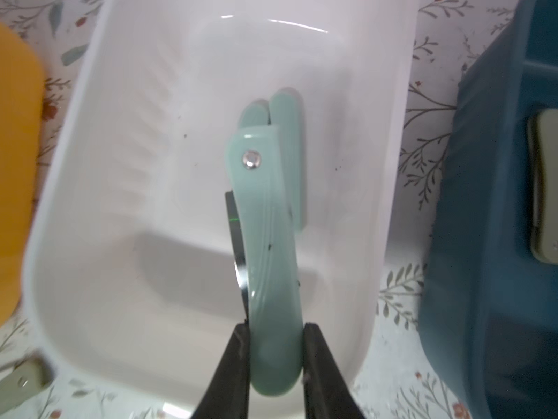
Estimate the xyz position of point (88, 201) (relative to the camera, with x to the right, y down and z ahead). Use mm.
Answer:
(-109, -4, 132)

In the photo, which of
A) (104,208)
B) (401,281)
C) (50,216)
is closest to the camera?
(50,216)

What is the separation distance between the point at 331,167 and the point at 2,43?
0.783ft

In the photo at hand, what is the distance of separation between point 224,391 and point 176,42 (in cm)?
21.1

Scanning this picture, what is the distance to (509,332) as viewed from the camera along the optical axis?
15.9 centimetres

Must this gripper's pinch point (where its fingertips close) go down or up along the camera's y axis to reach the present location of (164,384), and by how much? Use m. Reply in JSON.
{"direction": "down", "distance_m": 0.025}

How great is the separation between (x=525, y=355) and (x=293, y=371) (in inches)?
6.88

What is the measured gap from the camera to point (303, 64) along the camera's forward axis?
0.18 m

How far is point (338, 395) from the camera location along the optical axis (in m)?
0.06

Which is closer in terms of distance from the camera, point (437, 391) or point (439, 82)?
point (437, 391)

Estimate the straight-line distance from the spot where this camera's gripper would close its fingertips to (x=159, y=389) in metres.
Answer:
0.06

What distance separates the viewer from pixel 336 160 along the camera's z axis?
0.17m

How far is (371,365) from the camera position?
161mm

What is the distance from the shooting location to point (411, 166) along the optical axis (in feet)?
0.57

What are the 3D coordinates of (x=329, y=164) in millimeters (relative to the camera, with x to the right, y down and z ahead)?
(37, -31, 176)

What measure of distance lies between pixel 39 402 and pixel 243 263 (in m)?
0.20

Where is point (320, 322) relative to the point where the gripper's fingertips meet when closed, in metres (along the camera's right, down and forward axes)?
(0.028, 0.022, 0.064)

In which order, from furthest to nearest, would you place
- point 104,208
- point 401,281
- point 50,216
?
point 401,281, point 104,208, point 50,216

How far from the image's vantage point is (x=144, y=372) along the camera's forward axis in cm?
11.1

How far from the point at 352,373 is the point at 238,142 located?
100 mm

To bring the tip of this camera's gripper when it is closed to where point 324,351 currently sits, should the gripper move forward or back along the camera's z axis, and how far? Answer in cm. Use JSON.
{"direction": "back", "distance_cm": 1.9}

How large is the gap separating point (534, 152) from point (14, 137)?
0.36 m

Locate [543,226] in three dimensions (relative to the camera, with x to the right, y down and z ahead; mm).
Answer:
(173, 11, 156)

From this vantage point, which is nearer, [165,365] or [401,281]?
[165,365]

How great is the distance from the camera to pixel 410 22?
0.382 feet

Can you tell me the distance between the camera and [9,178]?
0.16 m

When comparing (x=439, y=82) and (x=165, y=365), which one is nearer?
(x=165, y=365)
